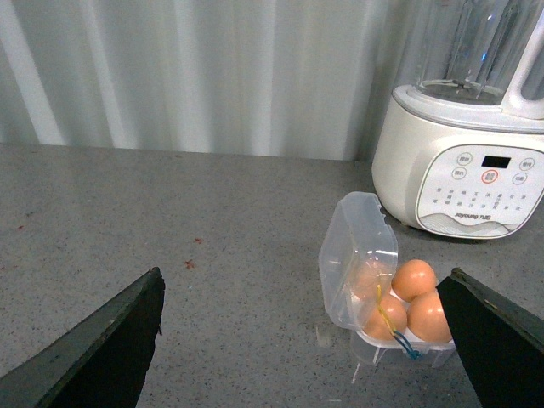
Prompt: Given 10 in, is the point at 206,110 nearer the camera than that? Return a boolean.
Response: False

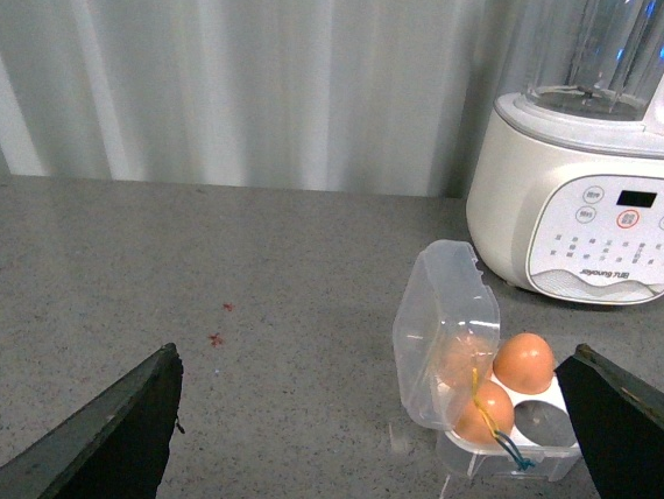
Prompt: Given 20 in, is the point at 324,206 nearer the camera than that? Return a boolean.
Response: False

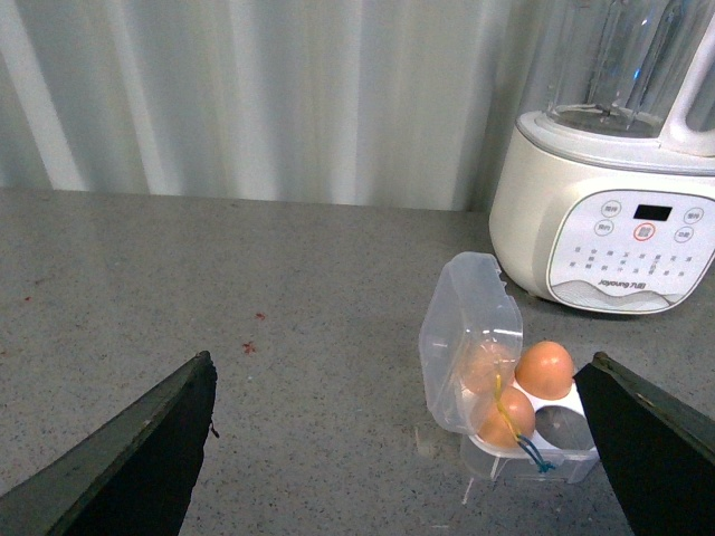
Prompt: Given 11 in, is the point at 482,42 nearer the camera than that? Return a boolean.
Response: False

